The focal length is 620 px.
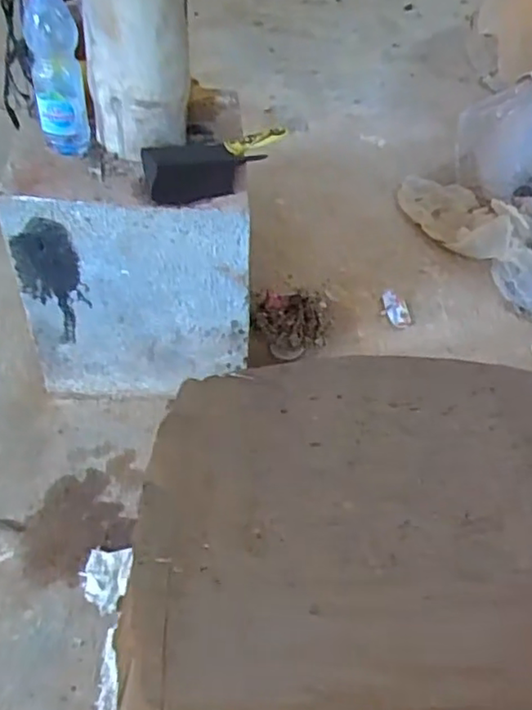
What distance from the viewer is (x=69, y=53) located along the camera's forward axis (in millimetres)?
833

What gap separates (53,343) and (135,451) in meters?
0.230

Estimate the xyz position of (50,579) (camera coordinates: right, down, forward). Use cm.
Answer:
(-31.8, 33.1, 91.2)

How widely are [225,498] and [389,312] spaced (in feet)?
2.987

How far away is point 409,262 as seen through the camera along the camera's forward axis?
57.38 inches

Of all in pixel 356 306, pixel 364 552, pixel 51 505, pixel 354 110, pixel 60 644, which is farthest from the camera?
pixel 354 110

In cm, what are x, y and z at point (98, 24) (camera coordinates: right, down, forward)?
(-21.9, -43.2, 81.2)

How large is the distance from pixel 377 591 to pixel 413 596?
0.083ft

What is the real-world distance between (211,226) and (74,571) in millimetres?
549

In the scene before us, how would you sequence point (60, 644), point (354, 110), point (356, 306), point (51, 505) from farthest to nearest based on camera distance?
point (354, 110), point (356, 306), point (51, 505), point (60, 644)

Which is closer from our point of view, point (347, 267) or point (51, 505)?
point (51, 505)

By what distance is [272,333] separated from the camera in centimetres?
124.6

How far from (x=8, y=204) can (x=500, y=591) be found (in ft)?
2.493

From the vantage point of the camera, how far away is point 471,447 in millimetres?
529

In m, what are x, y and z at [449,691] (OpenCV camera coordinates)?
(0.119, 0.217, 0.402)

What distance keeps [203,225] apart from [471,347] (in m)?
0.683

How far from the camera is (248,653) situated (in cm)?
41.4

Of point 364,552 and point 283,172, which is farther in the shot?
point 283,172

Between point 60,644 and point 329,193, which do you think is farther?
point 329,193

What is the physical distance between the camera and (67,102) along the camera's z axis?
0.867 m

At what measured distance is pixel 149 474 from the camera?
0.504 m

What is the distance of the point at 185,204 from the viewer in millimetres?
871

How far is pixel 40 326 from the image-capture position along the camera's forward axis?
1.014 metres
